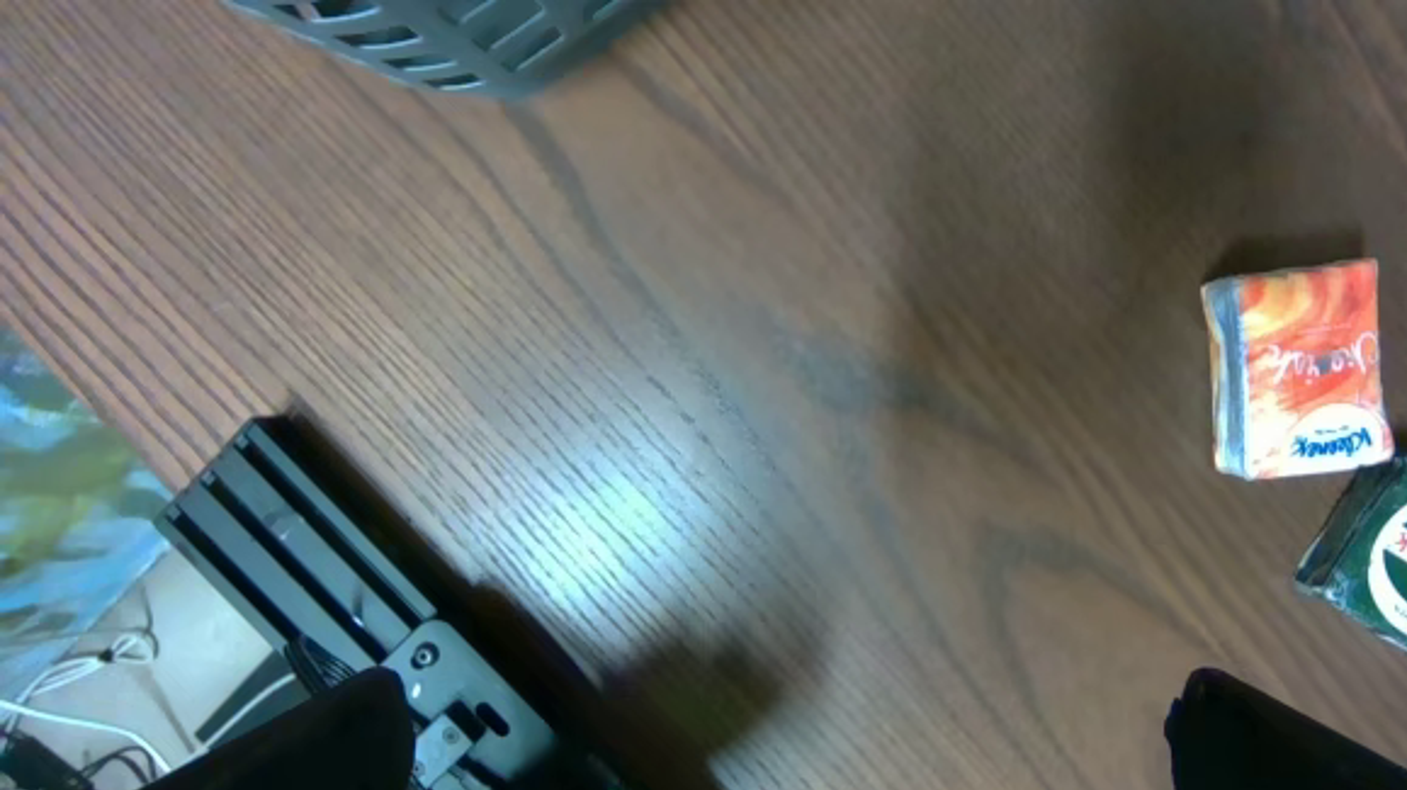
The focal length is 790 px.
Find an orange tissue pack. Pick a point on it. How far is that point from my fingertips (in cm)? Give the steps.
Where the fingertips would meet: pixel (775, 719), depth ~ 9.5 cm
Orange tissue pack: pixel (1294, 317), depth ~ 27.1 cm
Forward = object depth - fingertip depth = 27.1 - 9.5 = 17.6 cm
Right of the fingertips ~ 17.8 cm
Down from the fingertips ~ -7.6 cm
Straight-line distance = sqrt(forward**2 + right**2 + down**2) = sqrt(17.6**2 + 17.8**2 + (-7.6)**2) = 26.2 cm
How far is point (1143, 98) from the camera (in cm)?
29.9
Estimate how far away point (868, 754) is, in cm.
32.1
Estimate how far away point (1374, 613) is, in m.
0.28
